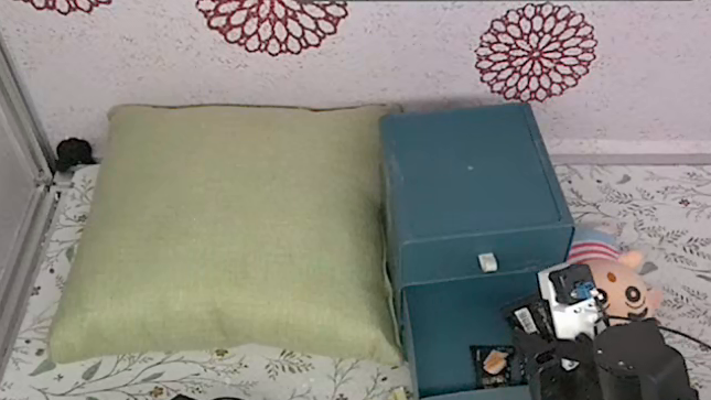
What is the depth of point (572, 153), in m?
1.28
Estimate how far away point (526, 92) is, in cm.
121.2
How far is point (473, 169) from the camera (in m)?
0.92
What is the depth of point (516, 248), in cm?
88.4
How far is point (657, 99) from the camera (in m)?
1.22
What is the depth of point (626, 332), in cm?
65.6
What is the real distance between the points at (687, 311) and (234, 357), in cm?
58.8
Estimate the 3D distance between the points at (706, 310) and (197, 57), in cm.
77.0
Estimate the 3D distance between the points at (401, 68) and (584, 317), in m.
0.57
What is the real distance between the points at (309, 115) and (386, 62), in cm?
13.3
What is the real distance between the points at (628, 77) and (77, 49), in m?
0.78
